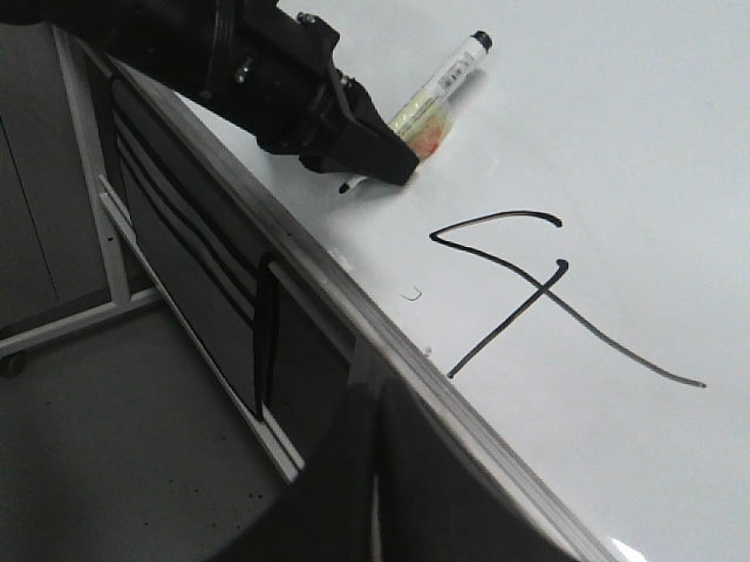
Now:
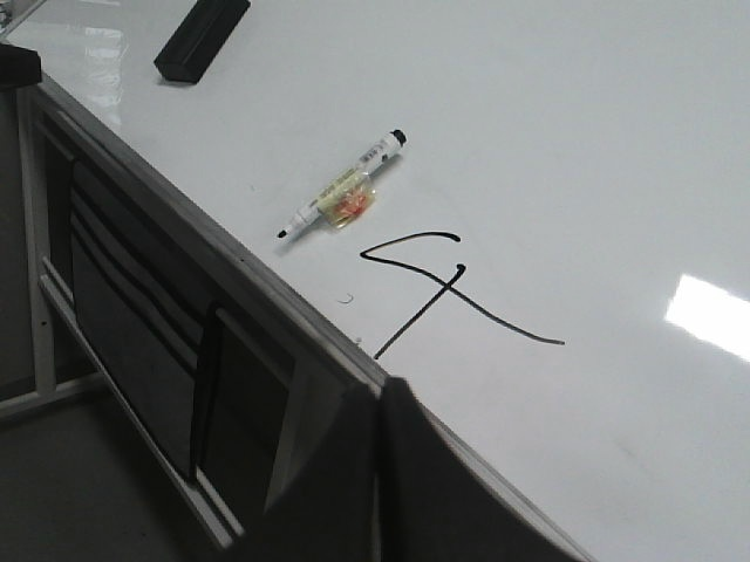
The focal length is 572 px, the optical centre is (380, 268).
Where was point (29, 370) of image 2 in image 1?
[103, 282]
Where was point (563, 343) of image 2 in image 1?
[703, 386]
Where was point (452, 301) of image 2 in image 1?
[550, 310]
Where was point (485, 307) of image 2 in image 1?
[595, 322]
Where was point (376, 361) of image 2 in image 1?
[451, 380]
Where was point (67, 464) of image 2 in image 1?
[148, 369]
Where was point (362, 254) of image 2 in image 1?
[432, 236]
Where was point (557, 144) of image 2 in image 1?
[709, 87]
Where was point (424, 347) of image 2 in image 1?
[512, 369]
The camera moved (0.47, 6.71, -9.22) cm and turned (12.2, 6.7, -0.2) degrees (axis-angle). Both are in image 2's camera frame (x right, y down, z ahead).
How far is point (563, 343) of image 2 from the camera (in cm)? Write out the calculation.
In image 1: (703, 386)
Lens distortion: small
With the camera's turn undone = (703, 386) rotated by (-12.2, -6.7, 0.2) degrees = (637, 511)
Shift in y = 511 - 343 = 168 px
Pixels from centre = 511 - 268 = 243 px
Depth = (focal length × move down - pixels from centre × move ahead) / shift = (572 × 6.71 - 243 × (-9.22)) / 168 = (3838.12 - (-2240.46)) / 168 = 6078.58 / 168 = 36.2 cm
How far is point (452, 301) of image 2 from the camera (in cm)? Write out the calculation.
In image 1: (550, 310)
Lens distortion: small
With the camera's turn undone = (550, 310) rotated by (-12.2, -6.7, 0.2) degrees = (484, 434)
Shift in y = 434 - 301 = 133 px
Pixels from centre = 434 - 268 = 166 px
Depth = (focal length × move down - pixels from centre × move ahead) / shift = (572 × 6.71 - 166 × (-9.22)) / 133 = (3838.12 - (-1530.52)) / 133 = 5368.64 / 133 = 40.4 cm
